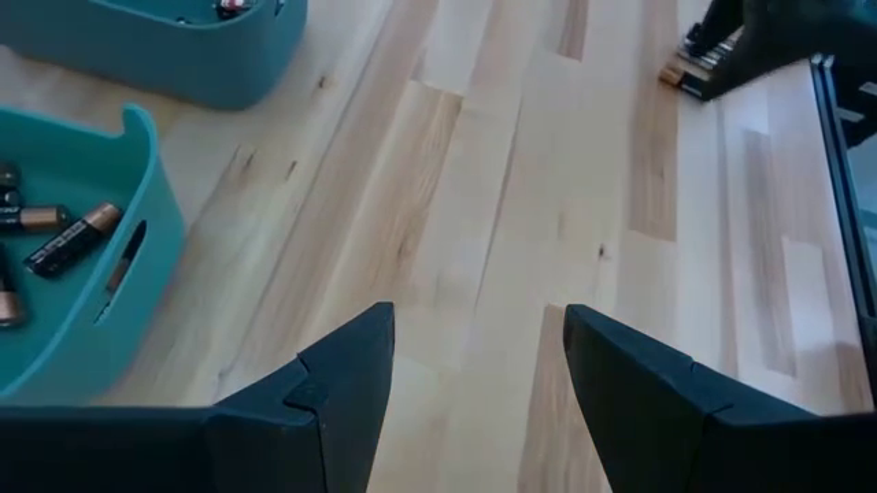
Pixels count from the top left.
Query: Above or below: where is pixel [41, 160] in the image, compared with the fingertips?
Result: Above
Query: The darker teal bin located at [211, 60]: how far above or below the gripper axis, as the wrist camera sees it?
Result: 0.072 metres up
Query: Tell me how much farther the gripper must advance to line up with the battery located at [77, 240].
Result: 0.124 metres
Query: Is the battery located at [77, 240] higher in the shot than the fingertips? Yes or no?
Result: Yes
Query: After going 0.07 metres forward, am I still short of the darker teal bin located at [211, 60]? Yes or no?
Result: Yes
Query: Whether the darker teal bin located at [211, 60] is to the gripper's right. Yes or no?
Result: No
